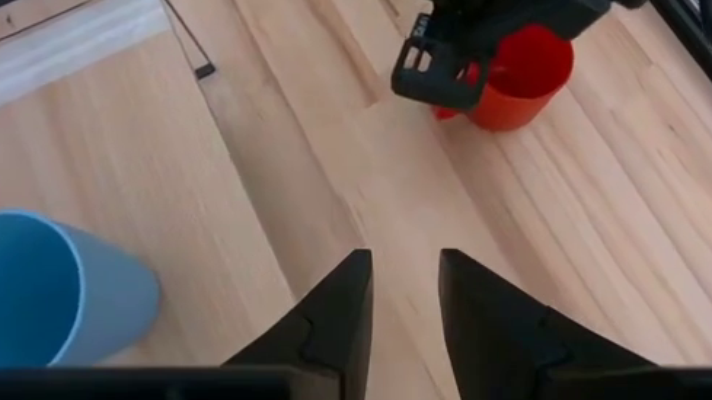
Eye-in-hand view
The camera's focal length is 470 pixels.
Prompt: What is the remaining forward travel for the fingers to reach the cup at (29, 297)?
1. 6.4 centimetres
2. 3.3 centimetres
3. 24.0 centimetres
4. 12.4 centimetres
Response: 4

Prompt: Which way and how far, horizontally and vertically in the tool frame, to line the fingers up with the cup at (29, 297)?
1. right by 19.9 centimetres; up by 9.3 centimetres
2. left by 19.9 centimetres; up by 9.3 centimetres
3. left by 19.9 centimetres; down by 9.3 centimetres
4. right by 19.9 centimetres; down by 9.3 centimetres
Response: 3

